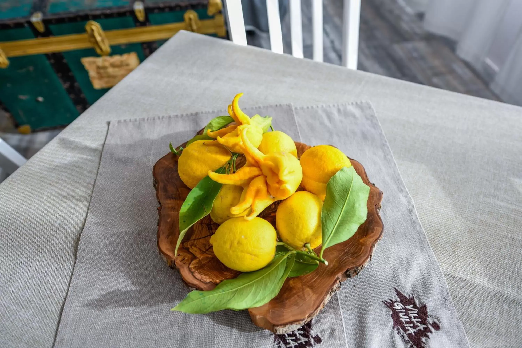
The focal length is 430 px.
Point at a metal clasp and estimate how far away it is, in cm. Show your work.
Position in the image: (97, 38)
Opposite edges: (89, 21), (106, 55)
Size in pixels = √((106 - 89)² + (55 - 21)²) = 38 px
True size ≈ 10.5 cm
Distance = focal length × true size / size in pixels = 430 × 10.5 / 38 = 118.8 cm
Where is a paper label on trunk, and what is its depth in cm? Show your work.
Position in the image: (109, 68)
Opposite edges: (89, 74), (139, 61)
Size in pixels = √((139 - 89)² + (74 - 61)²) = 52 px
True size ≈ 15.5 cm
Distance = focal length × true size / size in pixels = 430 × 15.5 / 52 = 128.2 cm
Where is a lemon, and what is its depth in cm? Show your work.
Position in the image: (245, 243)
Opposite edges: (211, 243), (276, 243)
Size in pixels = 276 - 211 = 65 px
True size ≈ 7.1 cm
Distance = focal length × true size / size in pixels = 430 × 7.1 / 65 = 47.0 cm
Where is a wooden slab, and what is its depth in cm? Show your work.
Position in the image: (294, 289)
Opposite edges: (157, 228), (356, 274)
Size in pixels = √((356 - 157)² + (274 - 228)²) = 204 px
True size ≈ 23.7 cm
Distance = focal length × true size / size in pixels = 430 × 23.7 / 204 = 50.0 cm
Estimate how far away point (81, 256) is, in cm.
57.1
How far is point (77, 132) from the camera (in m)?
0.75
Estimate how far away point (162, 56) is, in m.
0.92
